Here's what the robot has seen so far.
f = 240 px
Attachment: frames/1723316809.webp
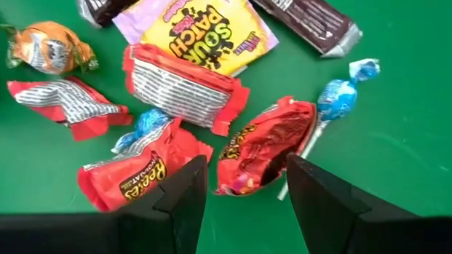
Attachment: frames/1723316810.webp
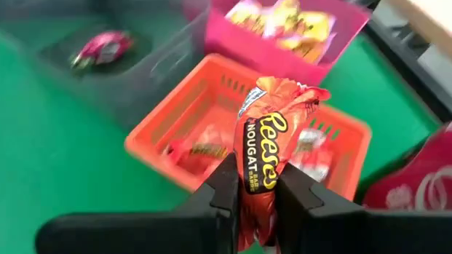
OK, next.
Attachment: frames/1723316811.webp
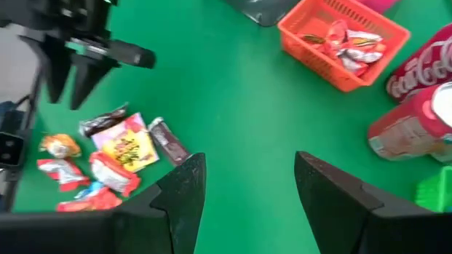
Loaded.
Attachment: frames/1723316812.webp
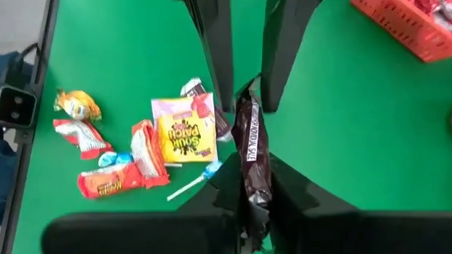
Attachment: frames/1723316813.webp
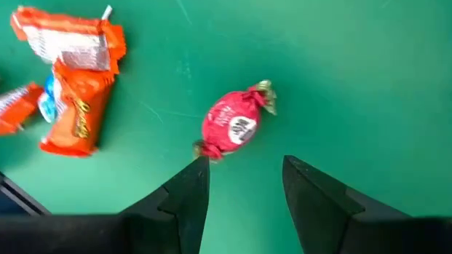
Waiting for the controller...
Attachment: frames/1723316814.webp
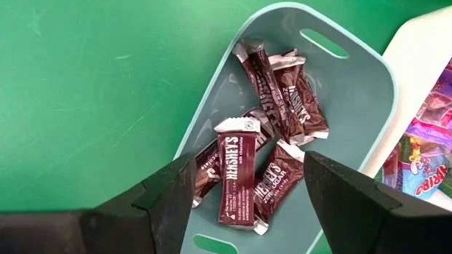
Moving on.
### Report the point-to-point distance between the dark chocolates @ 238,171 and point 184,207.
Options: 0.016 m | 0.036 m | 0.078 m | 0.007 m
0.078 m

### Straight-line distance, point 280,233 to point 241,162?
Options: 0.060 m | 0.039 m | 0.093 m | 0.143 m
0.060 m

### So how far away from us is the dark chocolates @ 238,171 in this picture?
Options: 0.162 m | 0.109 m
0.162 m

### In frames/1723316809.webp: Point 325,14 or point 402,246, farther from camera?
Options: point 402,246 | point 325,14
point 325,14

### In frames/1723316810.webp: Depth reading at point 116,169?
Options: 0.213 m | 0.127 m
0.213 m

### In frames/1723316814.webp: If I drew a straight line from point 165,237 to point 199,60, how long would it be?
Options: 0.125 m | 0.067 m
0.125 m

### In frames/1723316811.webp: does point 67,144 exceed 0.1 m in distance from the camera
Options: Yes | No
Yes

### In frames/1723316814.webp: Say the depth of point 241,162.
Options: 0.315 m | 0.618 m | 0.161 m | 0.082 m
0.161 m

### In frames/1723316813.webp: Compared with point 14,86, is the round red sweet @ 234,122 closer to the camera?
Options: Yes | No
Yes

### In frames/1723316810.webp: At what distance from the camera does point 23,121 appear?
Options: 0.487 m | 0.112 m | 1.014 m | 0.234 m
0.234 m

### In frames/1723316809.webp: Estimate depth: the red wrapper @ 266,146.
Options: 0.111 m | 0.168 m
0.111 m

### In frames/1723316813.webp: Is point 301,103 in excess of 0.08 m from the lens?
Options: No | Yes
Yes

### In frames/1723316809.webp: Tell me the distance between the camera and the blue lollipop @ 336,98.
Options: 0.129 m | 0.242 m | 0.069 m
0.129 m

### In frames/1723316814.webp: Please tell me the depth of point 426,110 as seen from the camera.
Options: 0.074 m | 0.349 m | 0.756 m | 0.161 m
0.161 m

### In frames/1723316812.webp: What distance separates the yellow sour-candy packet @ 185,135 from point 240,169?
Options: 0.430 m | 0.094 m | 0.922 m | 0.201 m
0.201 m

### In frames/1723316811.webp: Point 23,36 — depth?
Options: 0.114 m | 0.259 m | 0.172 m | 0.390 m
0.259 m

